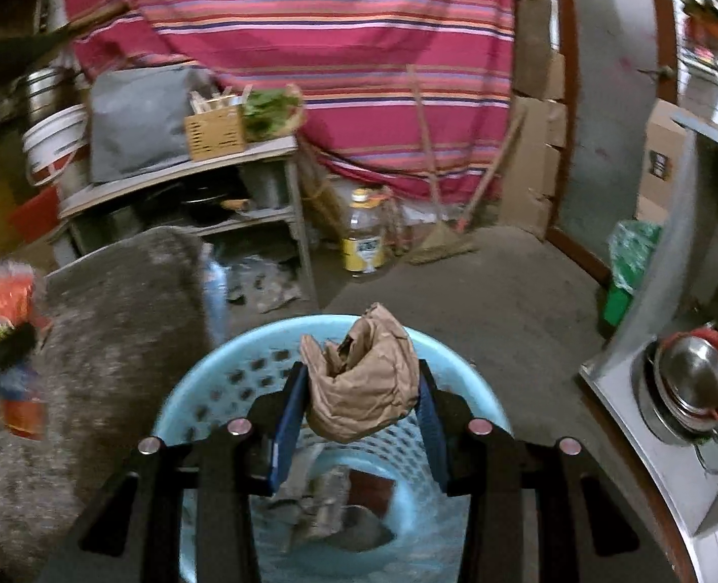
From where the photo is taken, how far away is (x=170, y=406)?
197 millimetres

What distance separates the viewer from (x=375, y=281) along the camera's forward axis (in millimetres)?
1195

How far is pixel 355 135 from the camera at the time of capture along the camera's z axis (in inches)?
45.02

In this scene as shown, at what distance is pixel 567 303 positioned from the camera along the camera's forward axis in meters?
1.036

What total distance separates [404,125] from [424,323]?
80.4 centimetres

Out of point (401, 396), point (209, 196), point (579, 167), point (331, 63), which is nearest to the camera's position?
point (401, 396)

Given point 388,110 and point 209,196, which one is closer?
point 209,196

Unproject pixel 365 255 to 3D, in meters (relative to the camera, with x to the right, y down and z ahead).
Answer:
(0.024, -0.131, 1.133)

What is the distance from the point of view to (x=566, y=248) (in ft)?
4.189

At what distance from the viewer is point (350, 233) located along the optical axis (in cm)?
111.8

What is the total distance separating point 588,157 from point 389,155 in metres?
0.912

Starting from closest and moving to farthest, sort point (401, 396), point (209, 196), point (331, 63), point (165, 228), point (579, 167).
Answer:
point (401, 396), point (165, 228), point (209, 196), point (331, 63), point (579, 167)

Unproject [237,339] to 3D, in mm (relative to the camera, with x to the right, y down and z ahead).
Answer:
(-105, 42, 255)

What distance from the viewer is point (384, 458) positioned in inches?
13.46

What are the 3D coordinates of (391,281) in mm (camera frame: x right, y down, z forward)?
(123, -37, 1186)

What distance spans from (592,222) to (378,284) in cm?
102.6

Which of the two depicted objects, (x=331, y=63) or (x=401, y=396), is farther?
(x=331, y=63)

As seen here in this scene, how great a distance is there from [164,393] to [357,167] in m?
1.166

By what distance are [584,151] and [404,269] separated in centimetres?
100.4

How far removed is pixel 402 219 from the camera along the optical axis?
52.81 inches

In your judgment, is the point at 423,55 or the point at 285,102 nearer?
the point at 285,102

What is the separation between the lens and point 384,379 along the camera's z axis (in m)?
0.104

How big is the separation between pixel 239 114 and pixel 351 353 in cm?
79.7
